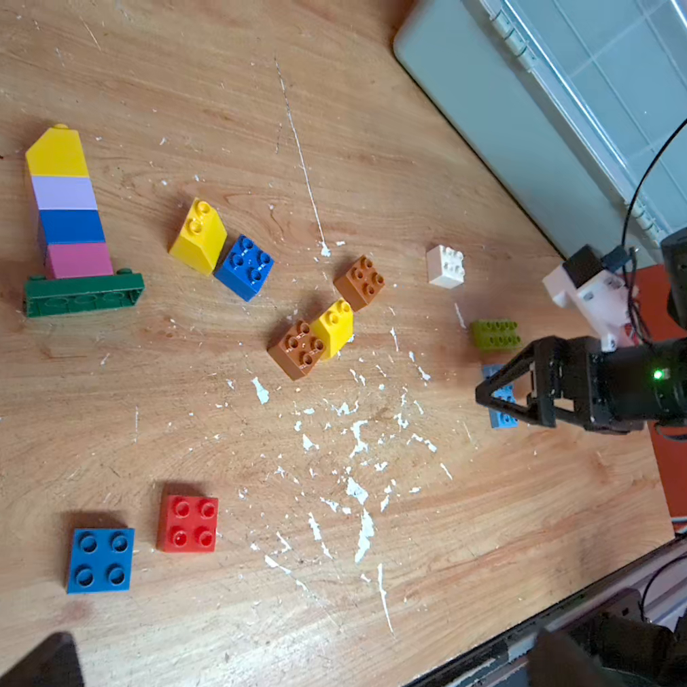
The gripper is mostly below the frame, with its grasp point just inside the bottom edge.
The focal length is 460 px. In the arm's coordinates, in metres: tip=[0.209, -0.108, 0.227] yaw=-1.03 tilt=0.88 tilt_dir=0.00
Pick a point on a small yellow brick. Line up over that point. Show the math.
Small yellow brick: pixel (200, 239)
Spot straight below the gripper: (120, 570)
Error right in the image: about 0.033 m
Error up in the image: about 0.198 m
Image right, in the arm's axes = (cos(yaw), sin(yaw)) = (cos(-1.03), sin(-1.03)) = (0.515, -0.857)
Image up, in the arm's axes = (-sin(yaw), cos(yaw)) = (0.857, 0.515)
Move = error right * image right + error up * image up = 0.033 * (0.515, -0.857) + 0.198 * (0.857, 0.515) = (0.187, 0.074) m
Goal = tip + move = (0.209, -0.108) + (0.187, 0.074) = (0.396, -0.034) m
Length of the move = sqrt(0.187^2 + 0.074^2) = 0.201 m
Lined up already (within 0.02 m)? 0.201 >= 0.02, so no
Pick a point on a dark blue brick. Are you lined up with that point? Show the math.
Dark blue brick: pixel (246, 267)
Spot straight below the gripper: (120, 570)
Error right in the image: about 0.071 m
Error up in the image: about 0.193 m
Image right, in the arm's axes = (cos(yaw), sin(yaw)) = (cos(-1.03), sin(-1.03)) = (0.515, -0.857)
Image up, in the arm's axes = (-sin(yaw), cos(yaw)) = (0.857, 0.515)
Move = error right * image right + error up * image up = 0.071 * (0.515, -0.857) + 0.193 * (0.857, 0.515) = (0.202, 0.039) m
Goal = tip + move = (0.209, -0.108) + (0.202, 0.039) = (0.411, -0.069) m
Length of the move = sqrt(0.202^2 + 0.039^2) = 0.206 m
Lined up (within 0.02 m)? 0.206 >= 0.02, so no
